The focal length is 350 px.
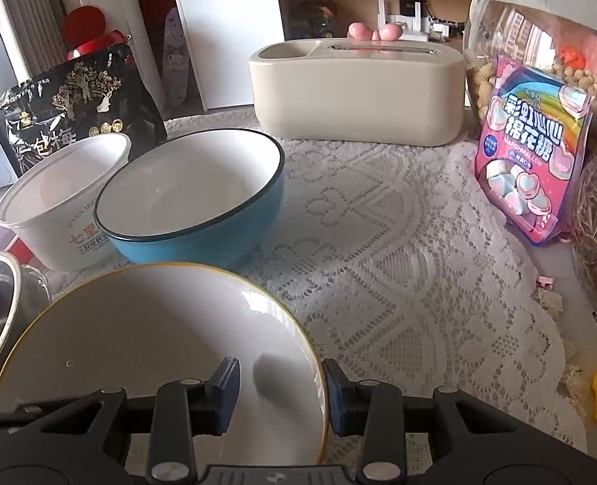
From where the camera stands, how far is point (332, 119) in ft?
1.25

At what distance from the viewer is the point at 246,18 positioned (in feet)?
4.38

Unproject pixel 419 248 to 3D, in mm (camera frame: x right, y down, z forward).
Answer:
(92, 3, 264)

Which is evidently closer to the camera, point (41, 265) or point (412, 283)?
point (412, 283)

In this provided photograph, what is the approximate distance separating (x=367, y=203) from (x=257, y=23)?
4.621 ft

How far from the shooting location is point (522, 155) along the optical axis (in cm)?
26.8

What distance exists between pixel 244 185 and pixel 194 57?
5.020 feet

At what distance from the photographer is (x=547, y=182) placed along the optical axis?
24.3cm

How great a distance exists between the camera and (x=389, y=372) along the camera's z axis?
0.20 meters

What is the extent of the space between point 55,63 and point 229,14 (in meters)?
0.79

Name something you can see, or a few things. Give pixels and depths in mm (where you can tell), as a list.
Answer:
- tall white cupboard door (219, 29): 1378 mm
- brown wooden shelf (368, 9): 1486 mm
- white lace cloth (392, 264)

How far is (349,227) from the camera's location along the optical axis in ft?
0.95

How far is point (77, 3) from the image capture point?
43.95 inches

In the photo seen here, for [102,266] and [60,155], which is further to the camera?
[60,155]

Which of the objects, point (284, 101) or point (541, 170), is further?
point (284, 101)

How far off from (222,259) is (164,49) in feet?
6.14

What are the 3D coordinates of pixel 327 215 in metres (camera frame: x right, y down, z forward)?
(0.025, -0.023, 0.304)

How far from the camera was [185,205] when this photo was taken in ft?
0.95
